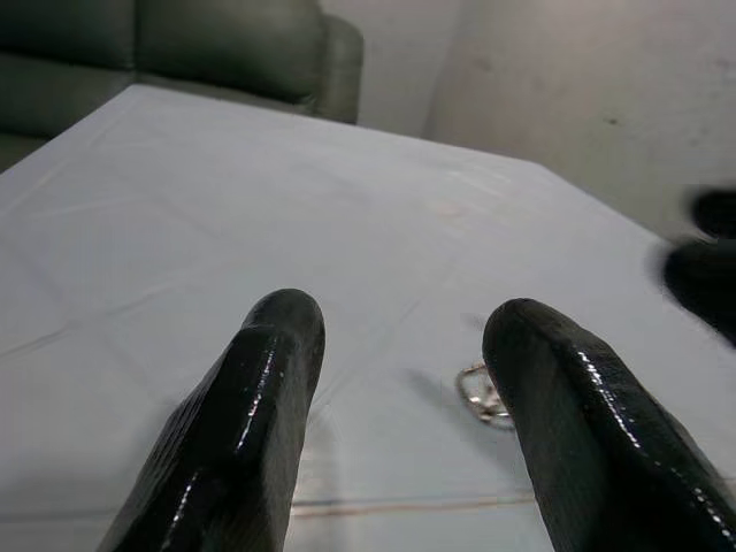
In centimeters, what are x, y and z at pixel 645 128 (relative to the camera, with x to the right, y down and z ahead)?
(55.3, -30.2, 92.1)

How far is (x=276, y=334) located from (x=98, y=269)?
0.232m

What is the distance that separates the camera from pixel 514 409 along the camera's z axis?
0.090m

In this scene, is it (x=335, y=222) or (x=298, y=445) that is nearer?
(x=298, y=445)

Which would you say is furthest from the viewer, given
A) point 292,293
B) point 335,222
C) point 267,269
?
point 335,222

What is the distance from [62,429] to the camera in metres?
0.168

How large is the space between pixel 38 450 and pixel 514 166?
841mm

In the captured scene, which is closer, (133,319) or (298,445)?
(298,445)

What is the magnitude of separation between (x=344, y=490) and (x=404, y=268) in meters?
0.209

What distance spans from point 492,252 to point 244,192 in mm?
240

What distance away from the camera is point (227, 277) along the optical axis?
0.286 meters

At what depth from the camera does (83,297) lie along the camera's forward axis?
23.5 cm

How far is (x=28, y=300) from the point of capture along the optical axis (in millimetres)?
223

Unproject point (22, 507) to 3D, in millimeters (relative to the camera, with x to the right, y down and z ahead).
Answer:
(-109, 71, 141)

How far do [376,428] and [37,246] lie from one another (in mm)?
223

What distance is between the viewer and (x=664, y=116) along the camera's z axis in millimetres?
892

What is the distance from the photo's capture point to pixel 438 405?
23.3 cm

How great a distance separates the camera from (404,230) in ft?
1.430

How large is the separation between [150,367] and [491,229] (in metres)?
0.390

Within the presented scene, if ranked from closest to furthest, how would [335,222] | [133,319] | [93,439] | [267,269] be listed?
1. [93,439]
2. [133,319]
3. [267,269]
4. [335,222]

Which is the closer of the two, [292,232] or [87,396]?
[87,396]

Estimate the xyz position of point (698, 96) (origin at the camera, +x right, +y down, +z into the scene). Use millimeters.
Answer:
(608, -339, 848)

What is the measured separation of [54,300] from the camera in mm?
228
